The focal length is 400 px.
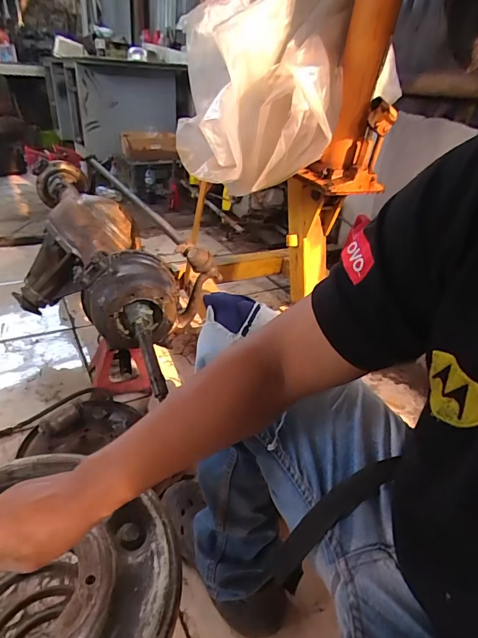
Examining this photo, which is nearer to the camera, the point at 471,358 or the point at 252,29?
the point at 471,358

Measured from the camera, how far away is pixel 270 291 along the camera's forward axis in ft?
5.255

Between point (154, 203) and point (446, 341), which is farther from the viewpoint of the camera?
point (154, 203)

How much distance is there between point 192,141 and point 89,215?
0.319m

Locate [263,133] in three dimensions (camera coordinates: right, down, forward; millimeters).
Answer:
(45, -341, 739)

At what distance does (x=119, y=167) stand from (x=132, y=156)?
14.2 centimetres

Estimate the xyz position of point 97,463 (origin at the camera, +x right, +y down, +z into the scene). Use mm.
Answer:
(-129, 131, 353)

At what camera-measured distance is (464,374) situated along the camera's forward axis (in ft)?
0.810

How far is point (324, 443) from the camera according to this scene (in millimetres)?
429

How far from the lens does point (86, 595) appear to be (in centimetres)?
34.5

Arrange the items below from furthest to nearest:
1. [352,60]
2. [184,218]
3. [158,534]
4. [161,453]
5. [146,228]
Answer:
1. [184,218]
2. [146,228]
3. [352,60]
4. [158,534]
5. [161,453]

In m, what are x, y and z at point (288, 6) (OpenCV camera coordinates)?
(0.084, -0.529, 0.686)

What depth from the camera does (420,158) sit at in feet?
4.467

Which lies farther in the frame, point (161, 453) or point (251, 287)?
point (251, 287)

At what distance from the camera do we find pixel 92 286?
0.731 m

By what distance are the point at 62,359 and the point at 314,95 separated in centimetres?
91.4

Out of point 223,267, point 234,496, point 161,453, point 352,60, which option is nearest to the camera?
point 161,453

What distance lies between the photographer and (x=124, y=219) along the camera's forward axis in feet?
3.467

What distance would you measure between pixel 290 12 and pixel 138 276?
0.527 metres

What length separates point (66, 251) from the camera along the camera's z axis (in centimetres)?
98.0

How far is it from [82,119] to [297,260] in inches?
82.96

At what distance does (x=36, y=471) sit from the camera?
1.435 ft

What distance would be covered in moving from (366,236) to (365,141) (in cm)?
62.7
